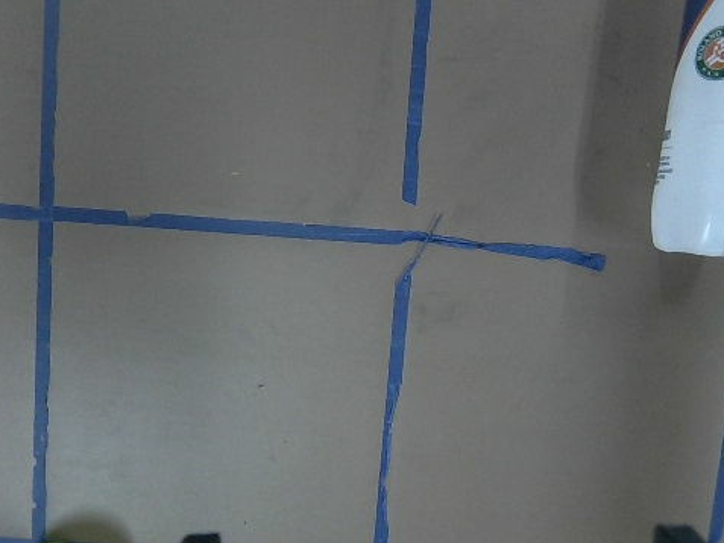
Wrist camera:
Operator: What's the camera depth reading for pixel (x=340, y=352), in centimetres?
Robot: Around 48.5 cm.
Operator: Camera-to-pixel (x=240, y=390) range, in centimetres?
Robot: Around 49.0 cm.
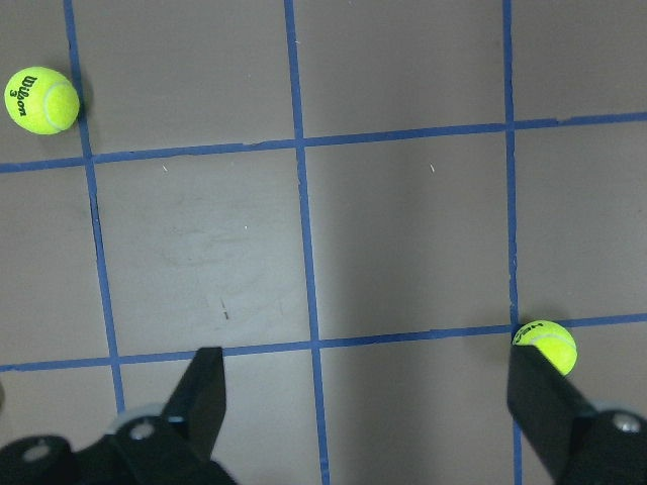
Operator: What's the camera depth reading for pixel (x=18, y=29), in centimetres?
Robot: Around 51.2 cm.
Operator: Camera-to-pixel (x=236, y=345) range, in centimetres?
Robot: Around 55.9 cm.
